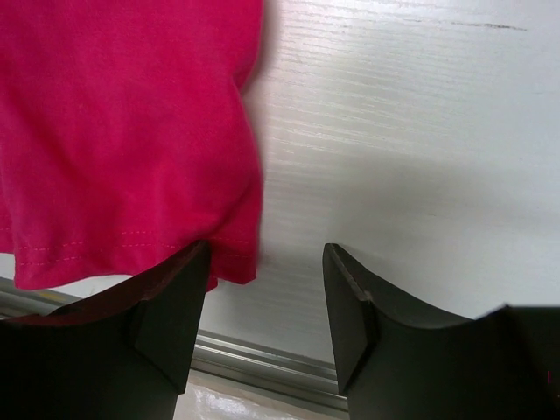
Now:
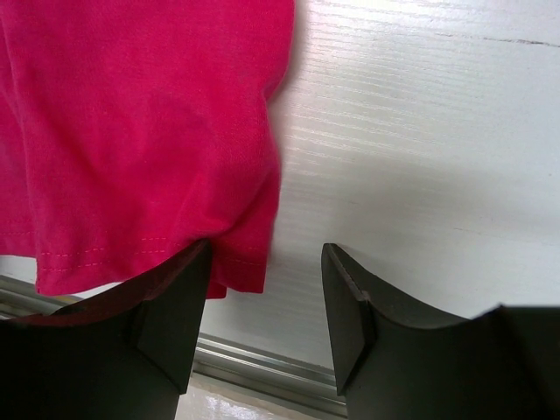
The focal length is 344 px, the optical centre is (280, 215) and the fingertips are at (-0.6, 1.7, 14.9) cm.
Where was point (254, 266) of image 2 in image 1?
[243, 258]
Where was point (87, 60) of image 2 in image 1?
[60, 52]
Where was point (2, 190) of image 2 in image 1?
out of view
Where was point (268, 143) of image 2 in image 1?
[244, 131]
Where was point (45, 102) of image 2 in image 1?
[18, 95]
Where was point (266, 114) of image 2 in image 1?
[239, 101]
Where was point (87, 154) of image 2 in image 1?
[66, 148]
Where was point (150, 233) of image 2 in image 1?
[130, 226]
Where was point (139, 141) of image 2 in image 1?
[115, 133]
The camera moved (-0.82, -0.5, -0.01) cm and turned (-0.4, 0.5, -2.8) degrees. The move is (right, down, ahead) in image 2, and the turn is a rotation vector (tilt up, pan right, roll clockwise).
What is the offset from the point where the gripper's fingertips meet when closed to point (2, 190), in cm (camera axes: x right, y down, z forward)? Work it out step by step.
Match in image 1: out of view, so can't triangulate
Depth ≈ 17.4 cm
Right of the camera ≈ -14.3 cm
Down from the camera ≈ -1.3 cm
Offset = (right, down, depth) - fingertips = (-14.3, -1.3, 17.4) - (-0.6, 1.7, 14.9) = (-13.7, -3.0, 2.5) cm
Between the fingers? no
